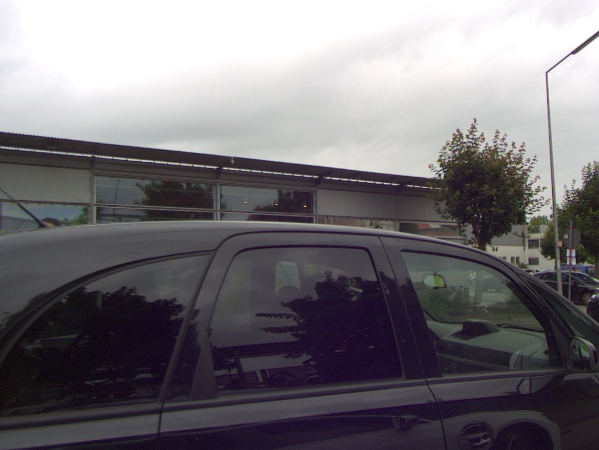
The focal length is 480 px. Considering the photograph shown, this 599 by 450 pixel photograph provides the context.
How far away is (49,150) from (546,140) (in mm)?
15955

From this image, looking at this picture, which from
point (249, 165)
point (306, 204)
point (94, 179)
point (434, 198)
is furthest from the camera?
point (306, 204)

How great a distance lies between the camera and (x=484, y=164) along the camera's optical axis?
1615 centimetres

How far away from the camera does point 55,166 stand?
14540 mm

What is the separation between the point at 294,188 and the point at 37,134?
378 inches

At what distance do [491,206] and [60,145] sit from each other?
1362 cm

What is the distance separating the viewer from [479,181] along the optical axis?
16483 millimetres

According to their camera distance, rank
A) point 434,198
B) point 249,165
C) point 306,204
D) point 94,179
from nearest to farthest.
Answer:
1. point 94,179
2. point 249,165
3. point 434,198
4. point 306,204

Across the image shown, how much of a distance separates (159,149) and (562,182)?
65.1 ft

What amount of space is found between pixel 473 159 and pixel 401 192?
3.97 m

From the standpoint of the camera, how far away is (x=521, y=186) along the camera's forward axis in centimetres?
1658

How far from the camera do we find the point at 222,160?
15.7 metres

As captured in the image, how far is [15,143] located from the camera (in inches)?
548

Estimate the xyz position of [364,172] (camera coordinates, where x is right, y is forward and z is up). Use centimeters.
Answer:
(247, 1805, 190)

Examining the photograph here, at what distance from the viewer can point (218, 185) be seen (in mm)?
19817

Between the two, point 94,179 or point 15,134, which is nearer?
point 15,134

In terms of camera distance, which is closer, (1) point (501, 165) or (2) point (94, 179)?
(2) point (94, 179)

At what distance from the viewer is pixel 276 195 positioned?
71.1ft

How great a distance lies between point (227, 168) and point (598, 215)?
17.6m

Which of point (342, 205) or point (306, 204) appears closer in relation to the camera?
point (342, 205)

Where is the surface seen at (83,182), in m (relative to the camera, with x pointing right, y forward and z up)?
(-6.32, 14.82, 1.20)

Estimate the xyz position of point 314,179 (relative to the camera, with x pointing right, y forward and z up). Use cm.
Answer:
(59, 1808, 163)

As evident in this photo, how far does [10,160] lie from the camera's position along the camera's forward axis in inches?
555
